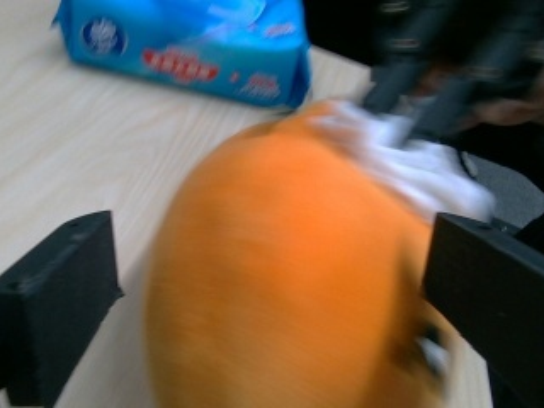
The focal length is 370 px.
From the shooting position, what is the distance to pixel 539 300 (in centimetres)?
6.5

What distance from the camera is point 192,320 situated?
100 mm

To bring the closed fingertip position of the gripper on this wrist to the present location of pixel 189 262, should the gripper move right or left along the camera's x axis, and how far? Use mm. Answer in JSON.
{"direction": "left", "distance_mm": 23}

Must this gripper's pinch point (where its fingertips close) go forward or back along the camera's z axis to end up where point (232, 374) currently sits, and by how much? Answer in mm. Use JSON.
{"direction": "back", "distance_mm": 20}

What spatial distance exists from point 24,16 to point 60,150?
198mm

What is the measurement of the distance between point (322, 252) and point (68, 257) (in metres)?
0.063

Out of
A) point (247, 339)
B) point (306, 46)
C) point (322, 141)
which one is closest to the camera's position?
point (247, 339)

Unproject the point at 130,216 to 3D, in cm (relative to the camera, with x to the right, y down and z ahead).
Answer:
(-8.2, 0.7, 20.6)

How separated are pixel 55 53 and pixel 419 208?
31.6 cm

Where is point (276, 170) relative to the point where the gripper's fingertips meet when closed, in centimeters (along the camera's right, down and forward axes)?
(0.2, -1.8, 0.0)

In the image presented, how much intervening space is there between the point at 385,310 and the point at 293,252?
0.030 m

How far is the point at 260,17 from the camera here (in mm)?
306

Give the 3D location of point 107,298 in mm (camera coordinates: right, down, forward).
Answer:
(-40, 23, 87)

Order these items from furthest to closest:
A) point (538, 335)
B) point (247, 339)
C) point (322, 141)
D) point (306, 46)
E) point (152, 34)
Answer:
point (306, 46)
point (152, 34)
point (322, 141)
point (247, 339)
point (538, 335)

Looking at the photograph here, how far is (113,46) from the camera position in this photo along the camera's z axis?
0.276 meters

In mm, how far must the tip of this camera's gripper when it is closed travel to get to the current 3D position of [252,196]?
12

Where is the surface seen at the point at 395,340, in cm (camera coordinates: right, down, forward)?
(3.3, 3.7, 10.4)

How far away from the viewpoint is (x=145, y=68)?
0.946ft

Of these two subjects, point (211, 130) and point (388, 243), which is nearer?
point (388, 243)

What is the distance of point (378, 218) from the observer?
114mm

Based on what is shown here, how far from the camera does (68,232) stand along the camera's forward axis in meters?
0.078

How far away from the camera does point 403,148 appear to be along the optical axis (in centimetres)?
13.0

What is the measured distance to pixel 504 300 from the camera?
72 millimetres

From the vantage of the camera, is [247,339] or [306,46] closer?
[247,339]

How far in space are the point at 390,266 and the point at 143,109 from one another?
0.764 feet

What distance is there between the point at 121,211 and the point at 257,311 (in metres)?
0.140

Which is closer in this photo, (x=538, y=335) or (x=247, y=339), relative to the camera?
(x=538, y=335)
